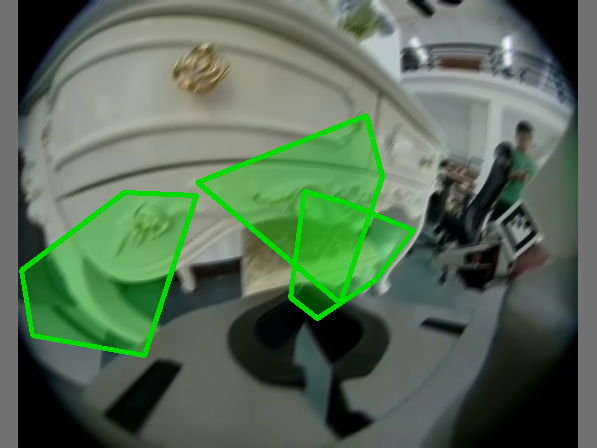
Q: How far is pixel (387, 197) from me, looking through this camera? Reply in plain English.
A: 20.7 cm from the camera.
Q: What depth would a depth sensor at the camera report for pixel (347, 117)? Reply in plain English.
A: Approximately 11.2 cm.
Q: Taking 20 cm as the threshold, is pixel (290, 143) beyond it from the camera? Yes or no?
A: no
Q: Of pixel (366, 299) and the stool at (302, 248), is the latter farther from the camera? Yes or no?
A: yes
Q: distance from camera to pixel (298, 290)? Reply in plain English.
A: 9.4 cm.
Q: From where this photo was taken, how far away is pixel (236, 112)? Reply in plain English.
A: Its depth is about 6.9 cm.
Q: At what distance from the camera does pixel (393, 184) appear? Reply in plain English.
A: It's about 20.1 cm away.
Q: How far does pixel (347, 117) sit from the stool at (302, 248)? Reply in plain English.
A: About 24.0 cm, straight-line.
